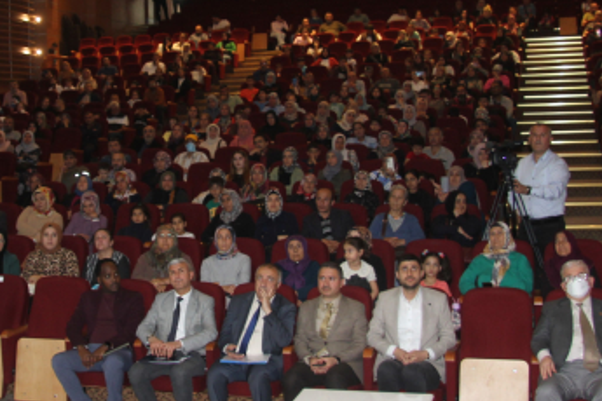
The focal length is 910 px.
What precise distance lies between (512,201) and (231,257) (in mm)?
2130

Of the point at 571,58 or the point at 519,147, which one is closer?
the point at 519,147

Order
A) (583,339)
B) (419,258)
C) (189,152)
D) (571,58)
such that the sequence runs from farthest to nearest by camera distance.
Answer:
1. (571,58)
2. (189,152)
3. (419,258)
4. (583,339)

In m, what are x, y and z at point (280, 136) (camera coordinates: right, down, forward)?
(-0.21, -0.63, 8.95)

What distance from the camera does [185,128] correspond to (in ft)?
33.0

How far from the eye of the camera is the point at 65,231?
6850 mm

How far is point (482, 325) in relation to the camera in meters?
4.65

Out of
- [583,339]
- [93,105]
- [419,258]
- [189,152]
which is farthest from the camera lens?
[93,105]

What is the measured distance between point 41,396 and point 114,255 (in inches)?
39.4

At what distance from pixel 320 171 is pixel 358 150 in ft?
2.08

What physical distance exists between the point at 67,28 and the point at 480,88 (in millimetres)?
8609

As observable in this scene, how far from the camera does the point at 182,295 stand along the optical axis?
15.8 feet

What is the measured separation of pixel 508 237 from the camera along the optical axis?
5.17 m

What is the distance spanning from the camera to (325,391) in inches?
159

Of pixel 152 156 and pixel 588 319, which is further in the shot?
pixel 152 156

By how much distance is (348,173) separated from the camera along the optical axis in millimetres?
7593

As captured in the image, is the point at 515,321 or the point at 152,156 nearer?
the point at 515,321

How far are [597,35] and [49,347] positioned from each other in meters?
11.0

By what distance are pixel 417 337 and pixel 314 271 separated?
0.99 metres

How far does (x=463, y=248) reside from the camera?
617 centimetres

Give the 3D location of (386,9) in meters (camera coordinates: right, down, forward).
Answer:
(1.69, -3.80, 18.06)

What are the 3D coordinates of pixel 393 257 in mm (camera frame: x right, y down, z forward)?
(562, 343, 5804)

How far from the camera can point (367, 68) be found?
11.9m
